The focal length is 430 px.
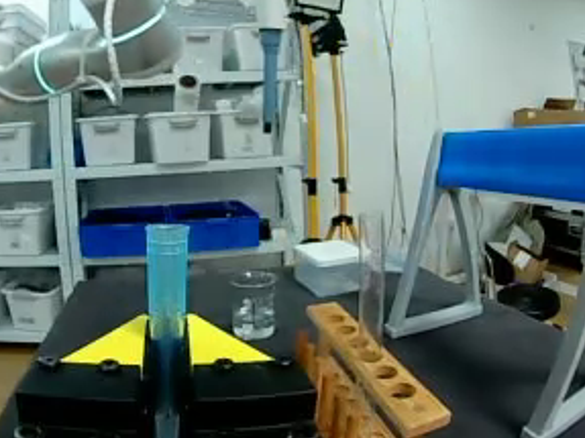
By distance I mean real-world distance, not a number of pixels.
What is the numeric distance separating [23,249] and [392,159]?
2314mm

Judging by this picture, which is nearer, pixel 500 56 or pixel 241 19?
pixel 241 19

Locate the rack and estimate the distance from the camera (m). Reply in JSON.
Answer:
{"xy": [380, 398], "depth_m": 0.295}

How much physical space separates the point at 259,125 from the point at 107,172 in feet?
2.475

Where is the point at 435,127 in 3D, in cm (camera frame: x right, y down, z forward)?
(106.5, -61.8, 297.4)

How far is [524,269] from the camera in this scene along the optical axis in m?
2.114

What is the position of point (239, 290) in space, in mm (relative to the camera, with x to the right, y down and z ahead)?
(-68, 96, 570)

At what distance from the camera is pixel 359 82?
8.953ft

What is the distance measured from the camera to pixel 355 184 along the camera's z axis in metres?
2.799

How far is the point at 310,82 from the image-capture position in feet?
6.408

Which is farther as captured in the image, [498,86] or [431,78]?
[498,86]

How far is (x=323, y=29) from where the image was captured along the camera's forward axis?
2.161 m

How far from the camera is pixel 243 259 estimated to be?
244.5 centimetres

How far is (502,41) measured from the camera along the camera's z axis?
3147 millimetres

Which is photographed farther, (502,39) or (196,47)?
(502,39)

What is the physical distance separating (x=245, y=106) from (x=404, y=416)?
5.780 ft

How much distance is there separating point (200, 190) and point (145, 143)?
1.913 ft

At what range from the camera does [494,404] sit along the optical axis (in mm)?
384
